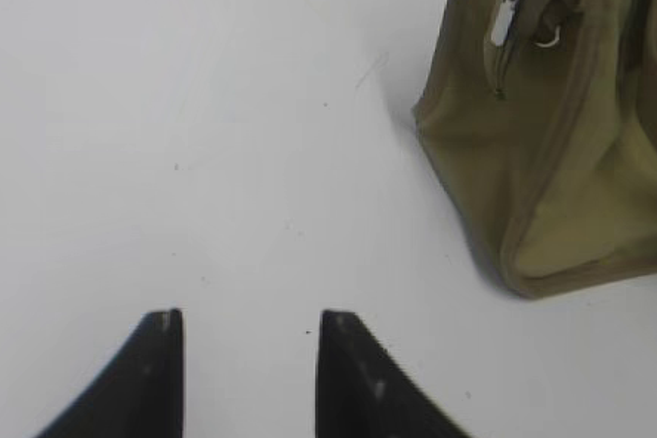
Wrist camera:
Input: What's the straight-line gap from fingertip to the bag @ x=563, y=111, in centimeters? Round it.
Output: 27 cm
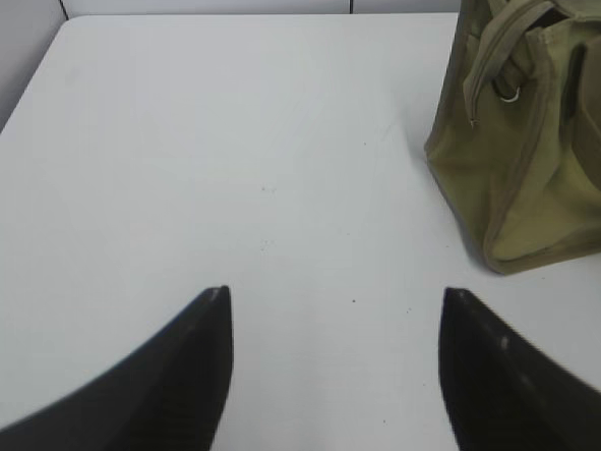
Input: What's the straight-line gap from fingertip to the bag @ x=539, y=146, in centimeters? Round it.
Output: 27 cm
